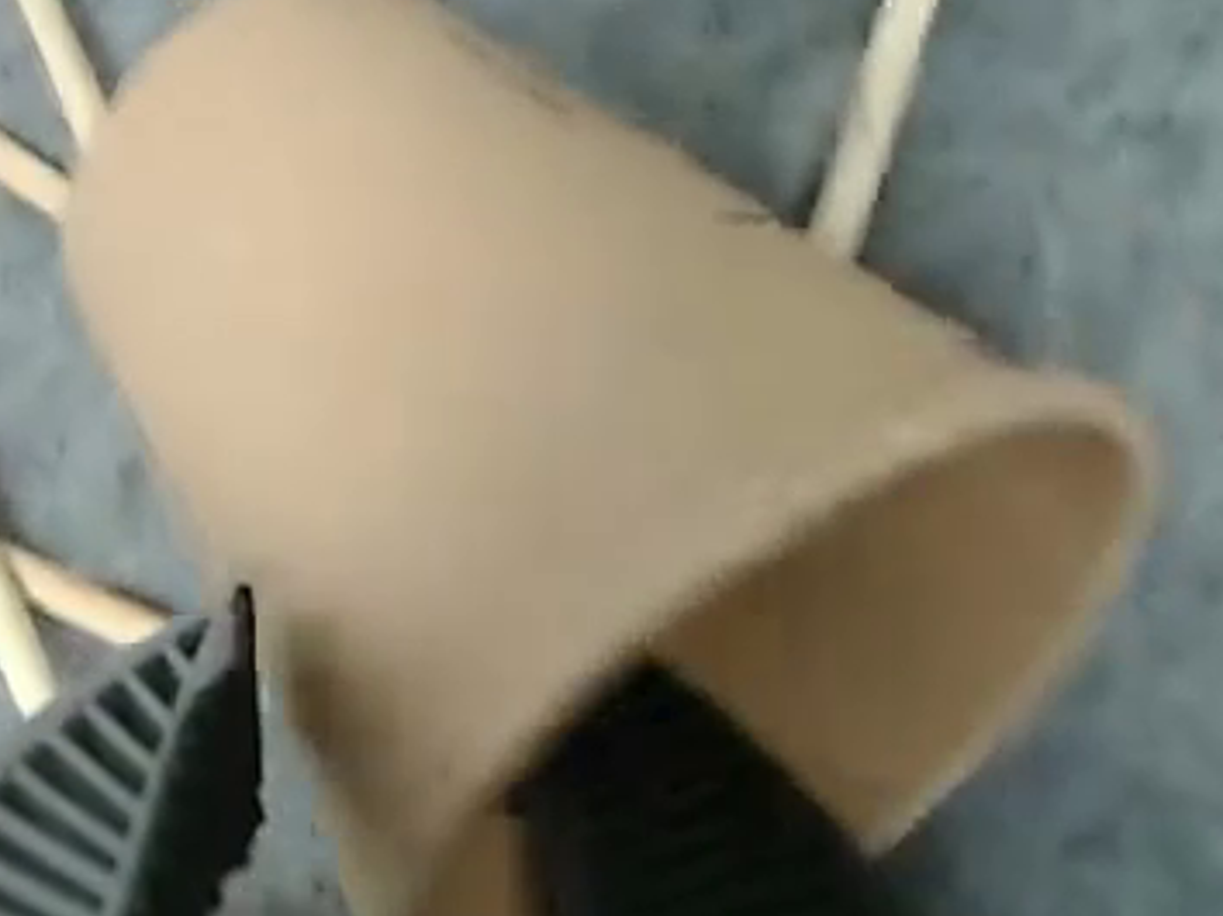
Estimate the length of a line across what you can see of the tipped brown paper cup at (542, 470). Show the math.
Actual size: about 6.2 cm
Endpoints: (339, 824), (711, 177)
Size in pixels = sqrt((711 - 339)^2 + (824 - 177)^2) = 746 px
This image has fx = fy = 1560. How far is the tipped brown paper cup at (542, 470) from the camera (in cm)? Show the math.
Distance = focal length * actual size / size in pixels = 1560 * 6.2 / 746 = 13.0 cm
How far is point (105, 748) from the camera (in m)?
0.111
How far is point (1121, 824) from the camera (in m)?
0.152
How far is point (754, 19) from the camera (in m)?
0.189
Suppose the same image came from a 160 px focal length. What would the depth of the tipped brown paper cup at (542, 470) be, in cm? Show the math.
Distance = focal length * actual size / size in pixels = 160 * 6.2 / 746 = 1.3 cm
